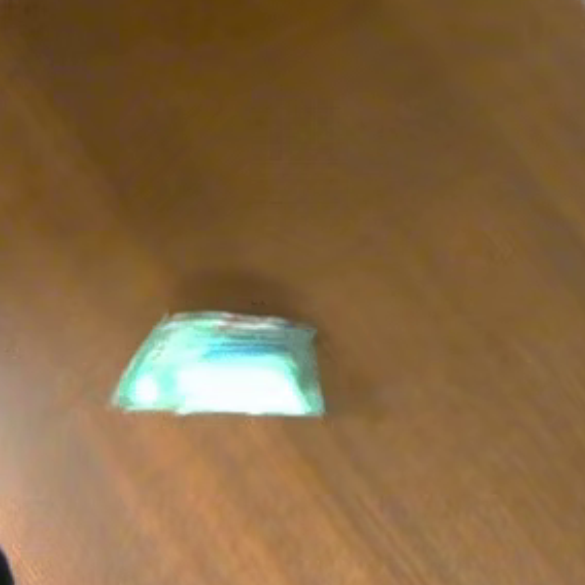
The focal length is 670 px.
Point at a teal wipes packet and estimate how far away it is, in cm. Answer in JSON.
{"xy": [221, 361], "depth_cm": 41.6}
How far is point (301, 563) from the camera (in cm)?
44.1
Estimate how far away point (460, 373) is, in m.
0.480
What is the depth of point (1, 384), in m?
0.443
